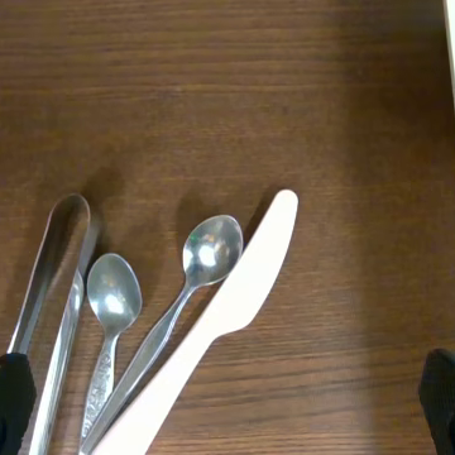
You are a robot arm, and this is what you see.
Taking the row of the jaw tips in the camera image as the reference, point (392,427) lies below it.
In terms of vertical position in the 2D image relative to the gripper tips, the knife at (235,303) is further up.
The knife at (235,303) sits 11 centimeters from the gripper's fingertips.
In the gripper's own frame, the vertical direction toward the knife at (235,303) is down.
